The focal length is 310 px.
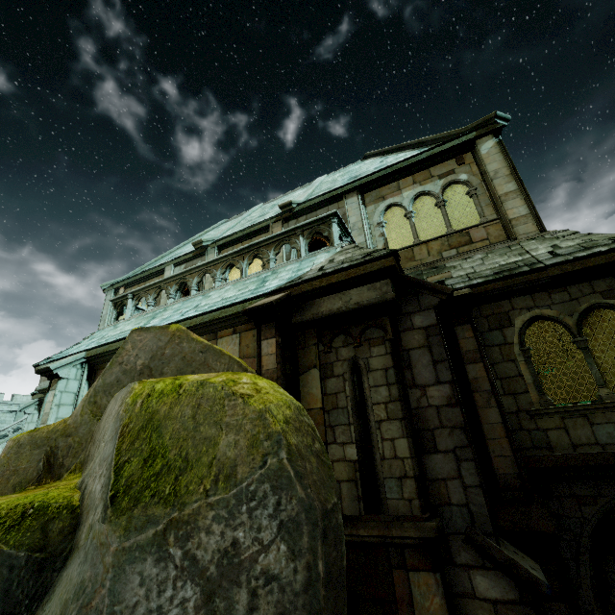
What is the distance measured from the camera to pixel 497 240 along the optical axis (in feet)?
27.6

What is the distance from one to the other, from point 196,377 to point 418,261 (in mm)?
7832

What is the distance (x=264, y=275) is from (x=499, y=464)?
21.4ft

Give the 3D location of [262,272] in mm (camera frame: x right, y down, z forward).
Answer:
(-1240, -973, 8531)

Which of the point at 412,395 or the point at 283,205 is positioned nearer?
the point at 412,395

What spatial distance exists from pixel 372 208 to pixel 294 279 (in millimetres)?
5440

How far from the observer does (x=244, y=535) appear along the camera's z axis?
1.92 metres

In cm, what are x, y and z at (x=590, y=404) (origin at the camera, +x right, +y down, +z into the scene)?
(508, 173, 552)

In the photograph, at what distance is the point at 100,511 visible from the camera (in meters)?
2.06

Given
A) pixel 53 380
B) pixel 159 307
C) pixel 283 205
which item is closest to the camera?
pixel 53 380

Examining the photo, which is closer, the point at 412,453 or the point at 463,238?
the point at 412,453

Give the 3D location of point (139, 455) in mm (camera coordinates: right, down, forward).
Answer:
(-1270, 1117, 2328)

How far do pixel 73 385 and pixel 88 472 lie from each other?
25.0 ft

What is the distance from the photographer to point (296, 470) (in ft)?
6.99

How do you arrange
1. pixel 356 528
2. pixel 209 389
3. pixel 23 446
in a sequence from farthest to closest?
pixel 356 528
pixel 23 446
pixel 209 389

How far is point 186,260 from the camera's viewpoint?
1428 centimetres

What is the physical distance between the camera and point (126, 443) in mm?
2408

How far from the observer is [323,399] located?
5.68m

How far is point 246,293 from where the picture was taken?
734 centimetres

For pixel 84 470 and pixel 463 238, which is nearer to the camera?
pixel 84 470

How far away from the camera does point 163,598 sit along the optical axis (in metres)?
1.74

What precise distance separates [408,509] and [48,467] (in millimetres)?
4758

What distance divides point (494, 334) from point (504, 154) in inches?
236
